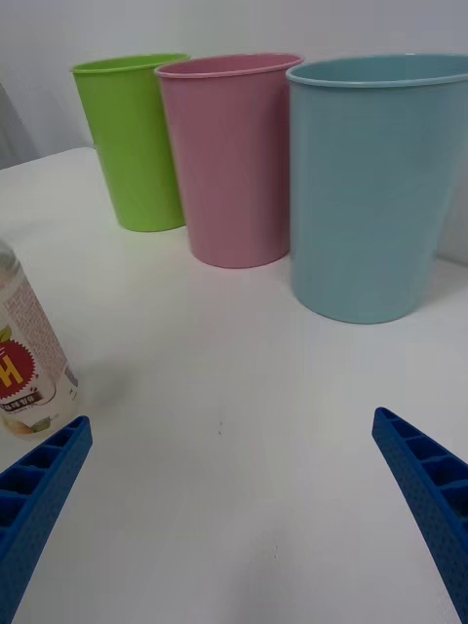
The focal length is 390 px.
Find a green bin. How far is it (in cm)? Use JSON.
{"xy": [136, 141], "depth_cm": 51.7}
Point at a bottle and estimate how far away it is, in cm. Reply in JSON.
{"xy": [29, 360], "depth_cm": 27.8}
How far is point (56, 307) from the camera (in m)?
0.46
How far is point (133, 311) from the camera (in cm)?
44.5
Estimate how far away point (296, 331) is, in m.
0.40
